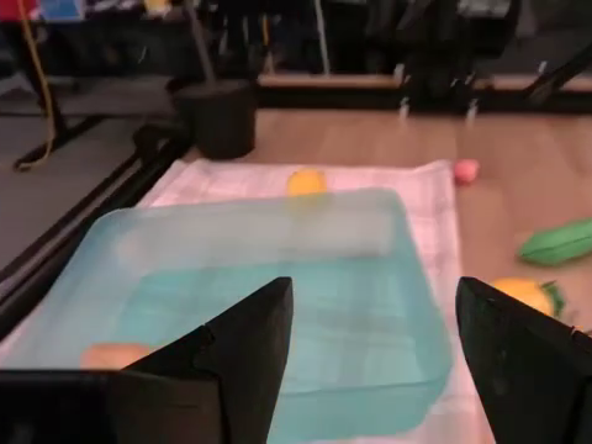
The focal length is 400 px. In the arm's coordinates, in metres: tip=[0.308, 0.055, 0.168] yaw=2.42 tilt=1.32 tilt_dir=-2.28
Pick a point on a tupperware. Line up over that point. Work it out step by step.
Tupperware: pixel (324, 321)
Going straight down, the gripper lands: below the image
Gap right in the image: about -0.029 m
Gap up in the image: about 0.139 m
Image right, in the arm's axes = (cos(yaw), sin(yaw)) = (cos(2.42), sin(2.42)) = (-0.751, 0.661)
Image up, in the arm's axes = (-sin(yaw), cos(yaw)) = (-0.661, -0.751)
Move = gap right * image right + gap up * image up = -0.029 * (-0.751, 0.661) + 0.139 * (-0.661, -0.751) = (-0.070, -0.124) m
Target = tip + move = (0.308, 0.055) + (-0.070, -0.124) = (0.238, -0.069) m
Length of the move = sqrt((-0.070)^2 + (-0.124)^2) = 0.142 m
Lined up to begin with (within 0.02 m)? 0.142 >= 0.02, so no
